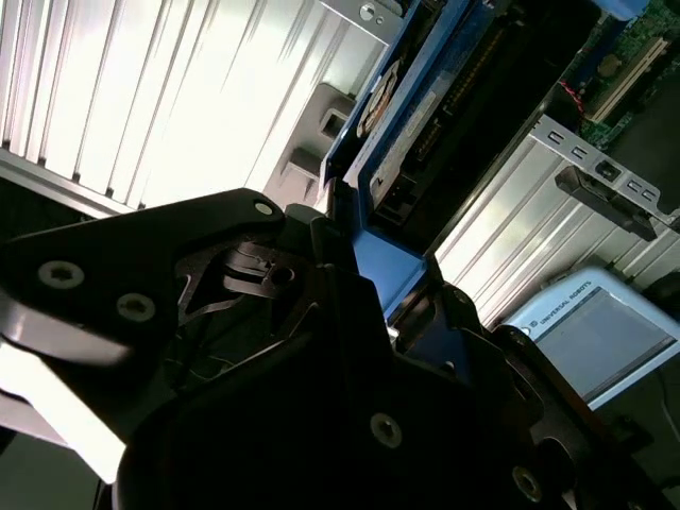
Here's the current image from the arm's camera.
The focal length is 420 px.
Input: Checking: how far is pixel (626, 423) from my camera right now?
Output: 193.5 centimeters
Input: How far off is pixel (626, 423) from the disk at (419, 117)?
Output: 238.3 centimeters
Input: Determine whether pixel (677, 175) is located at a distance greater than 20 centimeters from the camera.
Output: yes
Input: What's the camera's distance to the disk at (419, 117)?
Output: 13.2 centimeters
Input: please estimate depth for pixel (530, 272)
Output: 55.3 centimeters
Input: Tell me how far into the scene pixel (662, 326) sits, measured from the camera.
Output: 54.7 centimeters
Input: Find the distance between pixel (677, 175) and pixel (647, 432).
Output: 220.0 centimeters
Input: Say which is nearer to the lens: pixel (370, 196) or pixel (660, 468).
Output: pixel (370, 196)
